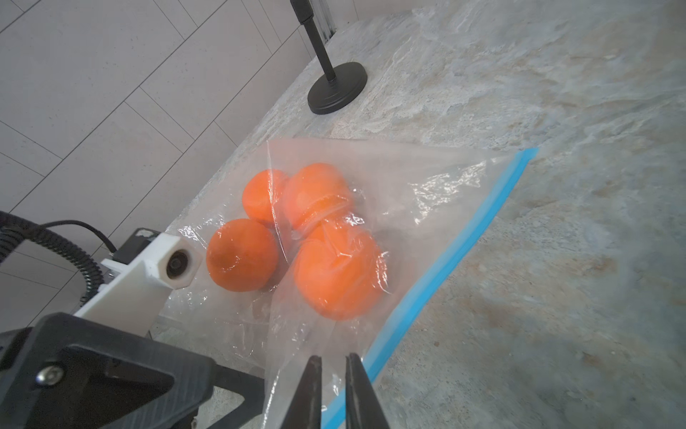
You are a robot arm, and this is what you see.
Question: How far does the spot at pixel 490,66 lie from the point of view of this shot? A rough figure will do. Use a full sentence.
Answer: The distance from the camera to the spot at pixel 490,66 is 32cm.

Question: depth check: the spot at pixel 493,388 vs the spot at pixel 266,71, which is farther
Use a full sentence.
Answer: Looking at the spot at pixel 493,388 and the spot at pixel 266,71, the one further back is the spot at pixel 266,71.

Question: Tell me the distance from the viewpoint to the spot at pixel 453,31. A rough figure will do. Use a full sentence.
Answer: Along the camera's viewing axis, the spot at pixel 453,31 is 39cm out.

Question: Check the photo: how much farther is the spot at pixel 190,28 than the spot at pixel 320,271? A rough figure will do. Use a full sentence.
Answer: Relative to the camera, the spot at pixel 190,28 is deeper than the spot at pixel 320,271 by 29cm.

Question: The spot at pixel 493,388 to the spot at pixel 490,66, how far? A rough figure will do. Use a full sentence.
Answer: The 3D distance between the spot at pixel 493,388 and the spot at pixel 490,66 comes to 35cm.

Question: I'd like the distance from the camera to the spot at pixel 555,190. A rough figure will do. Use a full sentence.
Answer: From where the picture was taken, the spot at pixel 555,190 is about 21cm away.

